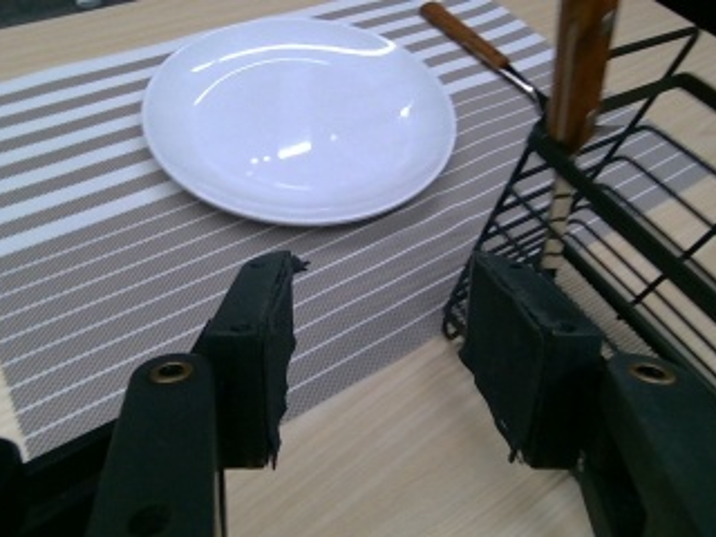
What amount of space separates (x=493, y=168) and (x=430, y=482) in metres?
0.205

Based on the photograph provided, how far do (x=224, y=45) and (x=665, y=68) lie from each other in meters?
0.366

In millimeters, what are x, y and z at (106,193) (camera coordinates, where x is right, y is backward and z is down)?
(-148, -280, -44)

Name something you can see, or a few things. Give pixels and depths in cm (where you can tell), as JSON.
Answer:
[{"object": "glossy white plate", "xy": [300, 110], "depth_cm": 33.2}, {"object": "black wire basket", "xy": [652, 224]}, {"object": "woven striped mat", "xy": [92, 245], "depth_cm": 26.0}]

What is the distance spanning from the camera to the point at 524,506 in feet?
0.697

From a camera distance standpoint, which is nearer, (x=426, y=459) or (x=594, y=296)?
(x=426, y=459)

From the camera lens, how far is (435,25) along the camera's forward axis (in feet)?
1.369

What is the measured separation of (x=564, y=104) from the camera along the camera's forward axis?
0.439ft

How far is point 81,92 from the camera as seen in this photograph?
0.325m

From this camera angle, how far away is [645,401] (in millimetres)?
64

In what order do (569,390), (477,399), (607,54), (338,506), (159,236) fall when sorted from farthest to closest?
(159,236) → (477,399) → (338,506) → (607,54) → (569,390)

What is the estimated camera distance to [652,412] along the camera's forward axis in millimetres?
62

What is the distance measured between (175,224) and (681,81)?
243 mm

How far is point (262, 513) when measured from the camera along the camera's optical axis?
19.9cm

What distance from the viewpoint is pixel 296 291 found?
25.8 cm

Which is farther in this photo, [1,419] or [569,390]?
[1,419]

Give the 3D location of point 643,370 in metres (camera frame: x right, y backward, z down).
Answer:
(0.041, -0.071, 0.015)

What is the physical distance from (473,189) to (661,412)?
0.264m
